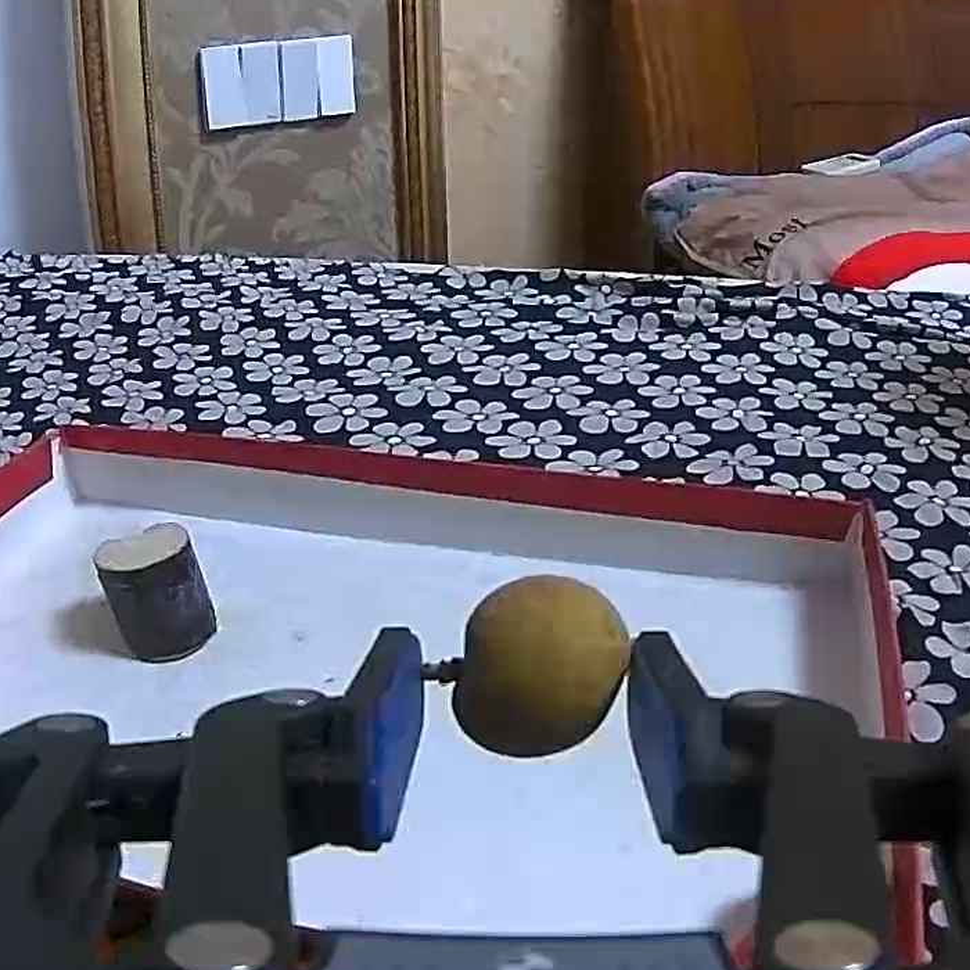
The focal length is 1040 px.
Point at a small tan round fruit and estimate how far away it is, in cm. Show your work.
Position in the image: (549, 646)
Edges: (527, 756), (558, 577)
Size in the image = √((558 - 527)² + (756 - 577)²) = 182 px
True size ≈ 2.6 cm
Distance = focal length · true size / size in the image = 1040 · 2.6 / 182 = 14.9 cm
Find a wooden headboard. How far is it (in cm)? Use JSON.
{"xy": [779, 27], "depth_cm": 136.5}
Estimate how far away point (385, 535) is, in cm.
38.1
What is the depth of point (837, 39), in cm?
142.6
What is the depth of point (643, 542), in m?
0.36
